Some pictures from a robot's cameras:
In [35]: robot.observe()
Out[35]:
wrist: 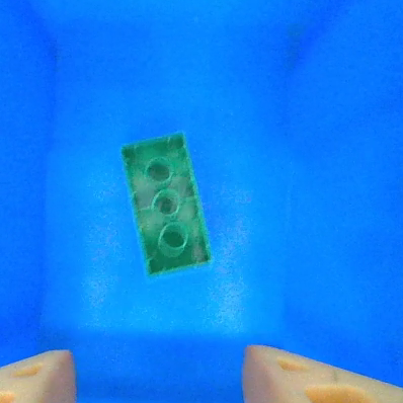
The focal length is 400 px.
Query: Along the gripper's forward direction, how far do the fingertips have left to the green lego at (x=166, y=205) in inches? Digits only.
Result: 4.2
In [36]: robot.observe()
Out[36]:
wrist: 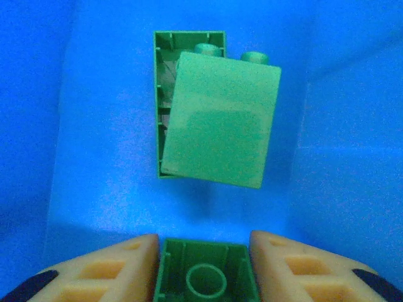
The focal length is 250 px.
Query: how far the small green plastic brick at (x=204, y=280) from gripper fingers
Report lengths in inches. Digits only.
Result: 0.5
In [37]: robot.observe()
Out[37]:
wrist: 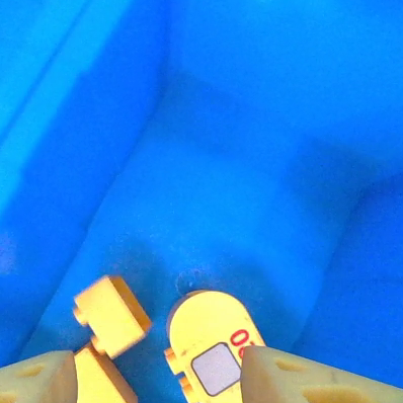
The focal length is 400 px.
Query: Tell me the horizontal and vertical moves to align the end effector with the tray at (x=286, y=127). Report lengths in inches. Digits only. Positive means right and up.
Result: +3.0, +0.9
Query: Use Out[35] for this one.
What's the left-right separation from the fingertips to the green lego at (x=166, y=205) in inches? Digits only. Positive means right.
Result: +0.2
